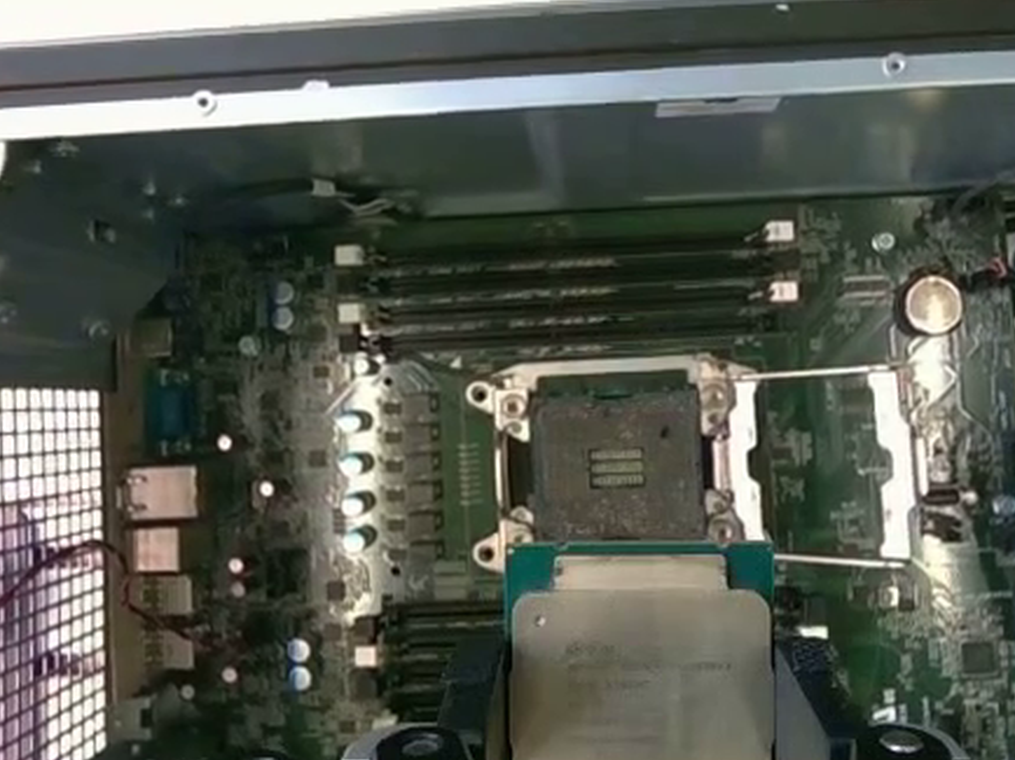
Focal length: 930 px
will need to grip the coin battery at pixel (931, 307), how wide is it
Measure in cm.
2.2 centimetres
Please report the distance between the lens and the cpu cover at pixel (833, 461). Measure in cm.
32.4 centimetres
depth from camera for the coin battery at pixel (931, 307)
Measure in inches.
12.7 inches
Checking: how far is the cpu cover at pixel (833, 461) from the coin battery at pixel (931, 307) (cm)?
6.4 centimetres
